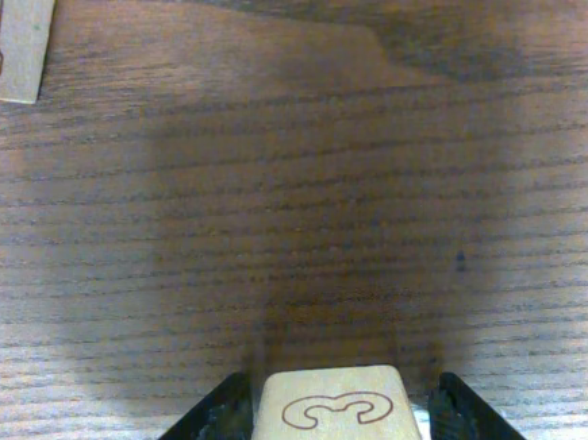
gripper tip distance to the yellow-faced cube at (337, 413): 17 mm
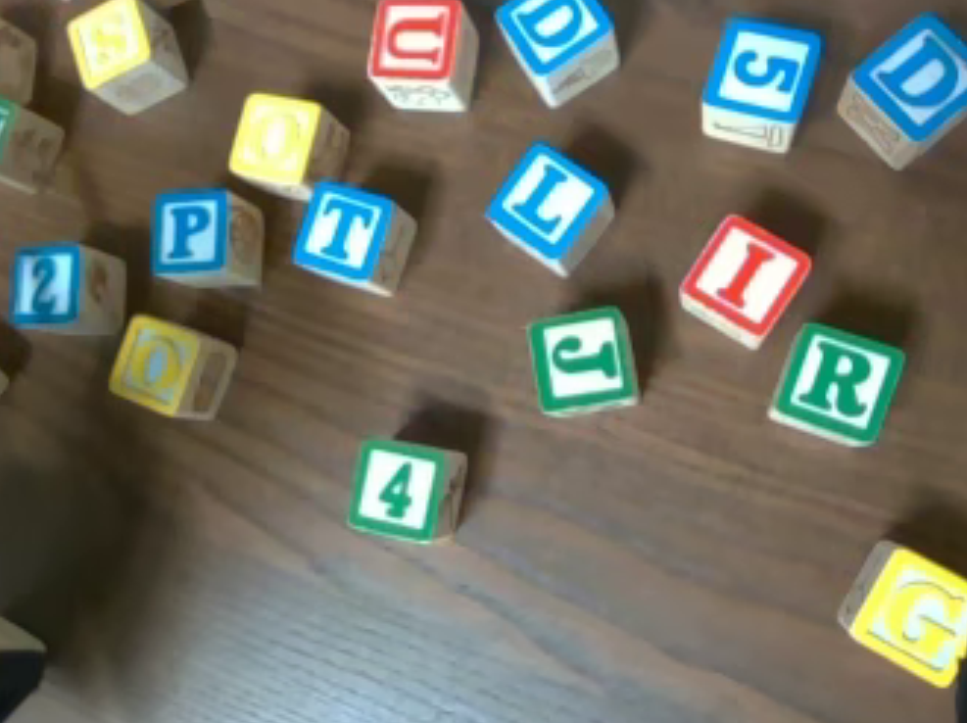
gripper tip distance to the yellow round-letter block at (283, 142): 275 mm
